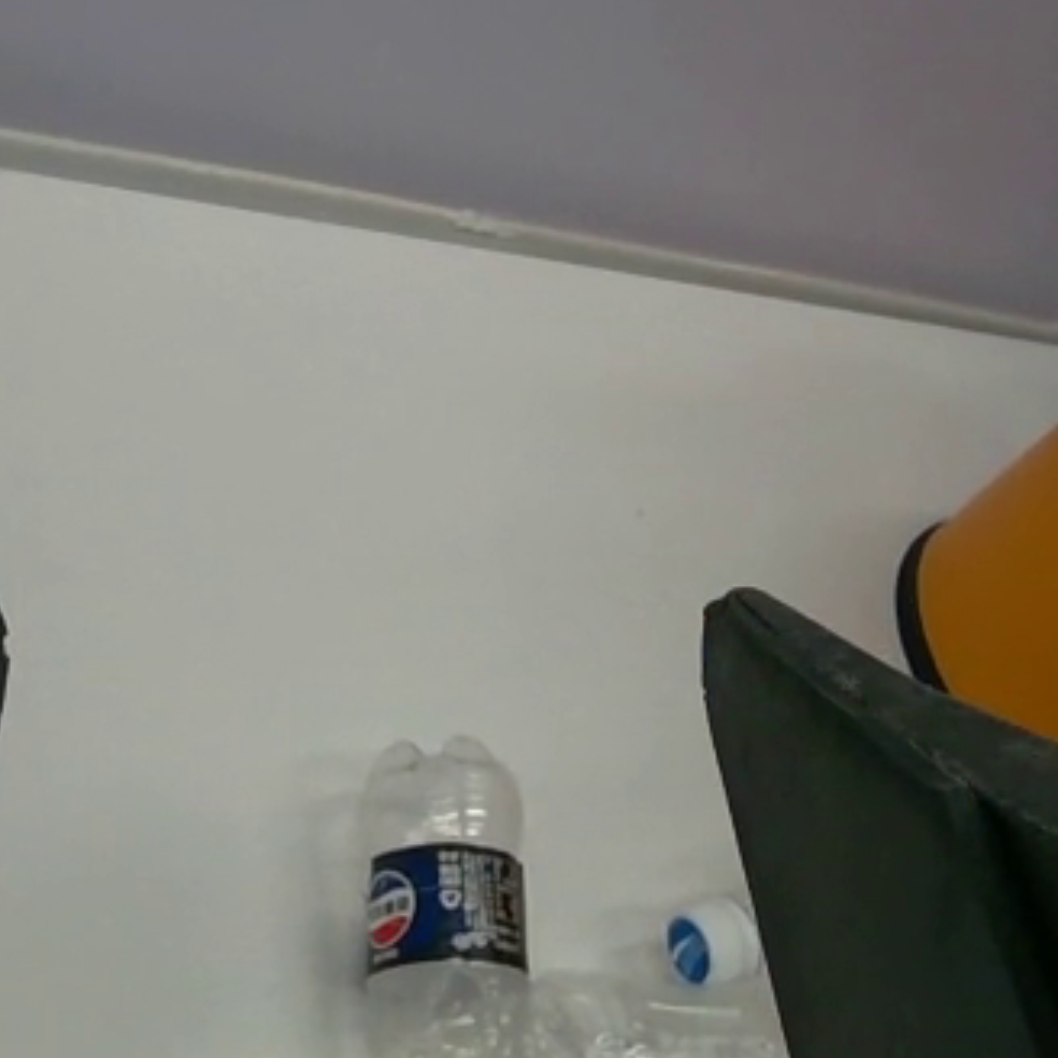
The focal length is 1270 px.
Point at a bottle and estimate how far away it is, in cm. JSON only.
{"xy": [446, 959], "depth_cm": 41.8}
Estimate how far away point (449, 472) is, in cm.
63.1
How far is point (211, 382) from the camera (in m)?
0.612
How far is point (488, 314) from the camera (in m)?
0.719
